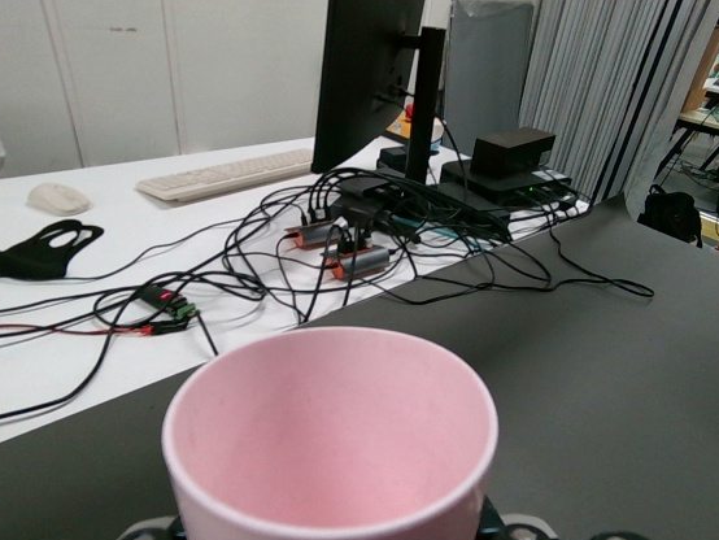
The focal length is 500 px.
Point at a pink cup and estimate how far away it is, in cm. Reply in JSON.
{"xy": [329, 452], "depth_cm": 15.0}
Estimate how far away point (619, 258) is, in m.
0.922
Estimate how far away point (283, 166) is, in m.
1.098
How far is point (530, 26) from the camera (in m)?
2.216
